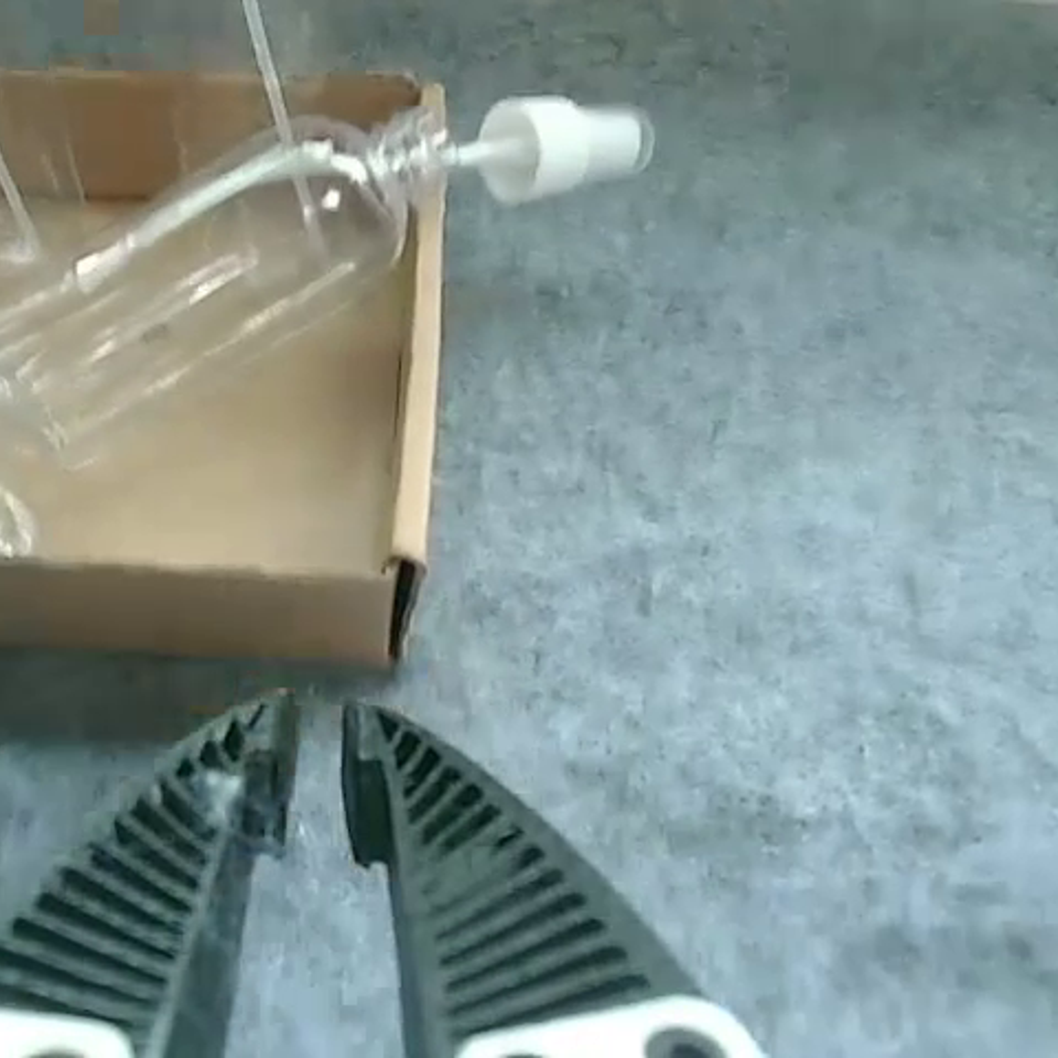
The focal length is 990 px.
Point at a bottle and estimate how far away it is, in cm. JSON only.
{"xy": [186, 292], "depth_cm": 26.4}
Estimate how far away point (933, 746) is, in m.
0.192
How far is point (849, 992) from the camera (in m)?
0.166
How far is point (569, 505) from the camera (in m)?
0.224
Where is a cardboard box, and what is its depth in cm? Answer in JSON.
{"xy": [265, 534], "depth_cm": 21.7}
